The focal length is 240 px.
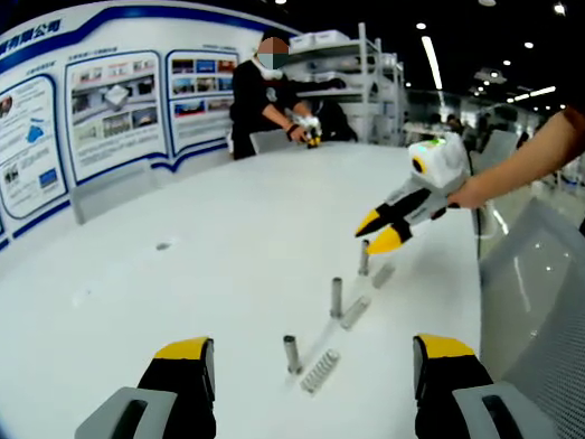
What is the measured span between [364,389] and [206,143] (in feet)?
8.554

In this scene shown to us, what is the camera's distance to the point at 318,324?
274 millimetres

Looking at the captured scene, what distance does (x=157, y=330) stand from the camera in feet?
0.875

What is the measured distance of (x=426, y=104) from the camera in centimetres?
451.9

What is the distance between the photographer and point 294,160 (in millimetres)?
1211

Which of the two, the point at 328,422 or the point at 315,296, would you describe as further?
the point at 315,296

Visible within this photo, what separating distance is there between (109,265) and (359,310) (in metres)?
0.525

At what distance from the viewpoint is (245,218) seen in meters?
0.581

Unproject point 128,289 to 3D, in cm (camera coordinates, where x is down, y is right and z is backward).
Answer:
(12.3, -30.4, -34.6)

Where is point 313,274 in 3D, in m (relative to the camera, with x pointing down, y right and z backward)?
(0.087, 0.033, -0.366)

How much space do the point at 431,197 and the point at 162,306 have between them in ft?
1.404

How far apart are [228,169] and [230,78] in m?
1.881

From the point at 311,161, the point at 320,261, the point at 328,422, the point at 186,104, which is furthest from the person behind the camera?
the point at 186,104

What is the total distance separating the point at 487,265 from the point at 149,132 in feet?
7.945

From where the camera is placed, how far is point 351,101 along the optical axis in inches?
98.88

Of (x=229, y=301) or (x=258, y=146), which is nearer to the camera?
(x=229, y=301)

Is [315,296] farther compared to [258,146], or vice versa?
[258,146]

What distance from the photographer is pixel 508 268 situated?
25.2 cm

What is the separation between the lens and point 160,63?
1635 millimetres

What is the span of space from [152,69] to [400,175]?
7.393 ft

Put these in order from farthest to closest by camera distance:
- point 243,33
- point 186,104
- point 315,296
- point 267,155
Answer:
point 243,33 → point 186,104 → point 267,155 → point 315,296

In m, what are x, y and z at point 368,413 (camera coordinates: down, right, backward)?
(0.182, 0.068, -0.159)

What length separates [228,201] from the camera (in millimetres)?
710
